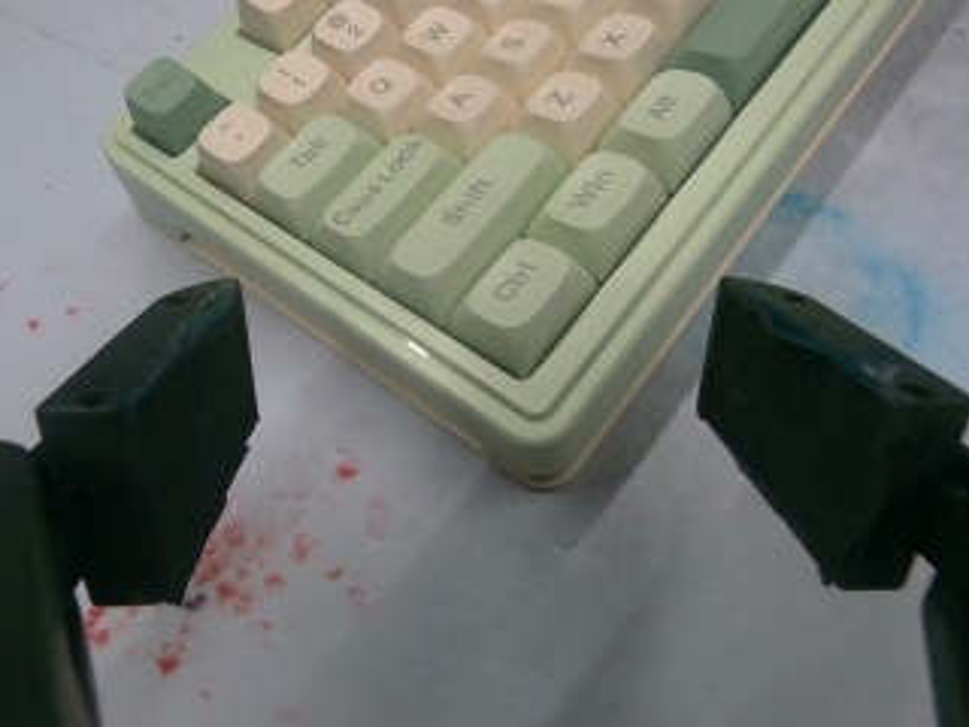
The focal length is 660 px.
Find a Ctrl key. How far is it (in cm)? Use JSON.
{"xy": [528, 298], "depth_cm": 11.3}
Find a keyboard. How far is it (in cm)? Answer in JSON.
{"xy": [479, 174], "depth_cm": 12.7}
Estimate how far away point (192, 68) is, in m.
0.169
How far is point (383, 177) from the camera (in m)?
0.133
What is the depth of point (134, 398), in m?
0.073
